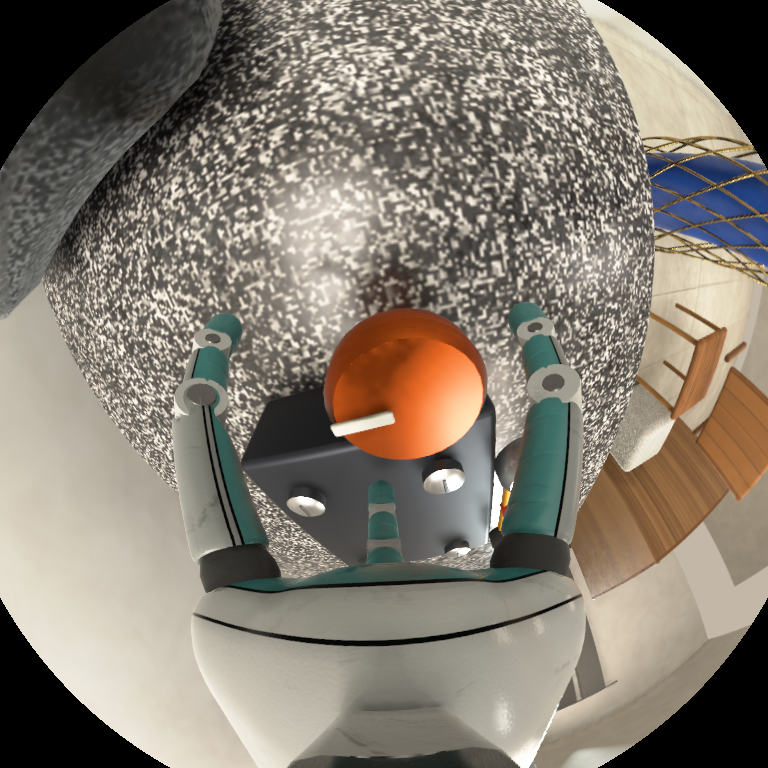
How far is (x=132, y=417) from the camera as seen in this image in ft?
0.953

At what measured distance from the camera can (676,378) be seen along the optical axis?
56.30 inches

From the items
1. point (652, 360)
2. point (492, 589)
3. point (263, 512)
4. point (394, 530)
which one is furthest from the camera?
point (652, 360)

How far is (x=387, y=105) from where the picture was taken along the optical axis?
0.130 metres

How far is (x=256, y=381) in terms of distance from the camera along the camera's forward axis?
268 millimetres

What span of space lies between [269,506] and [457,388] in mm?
427

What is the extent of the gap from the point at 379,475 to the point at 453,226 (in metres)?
0.219

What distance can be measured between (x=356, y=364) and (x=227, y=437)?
0.070m

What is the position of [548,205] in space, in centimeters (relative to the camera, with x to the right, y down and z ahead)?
(15.6, -17.0, 17.7)

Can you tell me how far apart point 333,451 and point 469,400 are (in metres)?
0.108

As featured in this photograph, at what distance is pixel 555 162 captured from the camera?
0.494ft

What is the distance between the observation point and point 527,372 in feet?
0.273

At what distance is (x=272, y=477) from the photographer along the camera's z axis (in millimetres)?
206

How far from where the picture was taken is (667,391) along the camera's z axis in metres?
1.507

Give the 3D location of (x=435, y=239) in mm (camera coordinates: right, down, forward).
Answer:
(44, -124, 201)

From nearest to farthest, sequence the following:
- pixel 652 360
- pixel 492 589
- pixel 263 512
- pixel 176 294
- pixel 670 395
pixel 492 589
pixel 176 294
pixel 263 512
pixel 652 360
pixel 670 395

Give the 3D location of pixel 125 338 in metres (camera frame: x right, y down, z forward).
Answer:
(-0.333, -0.059, 0.221)

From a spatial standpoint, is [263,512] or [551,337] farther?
[263,512]

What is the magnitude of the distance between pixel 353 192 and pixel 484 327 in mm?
175

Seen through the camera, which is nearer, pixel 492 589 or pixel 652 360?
pixel 492 589

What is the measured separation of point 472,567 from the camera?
2.219ft

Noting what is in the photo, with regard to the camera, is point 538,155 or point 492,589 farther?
point 538,155

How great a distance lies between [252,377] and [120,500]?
1.056m
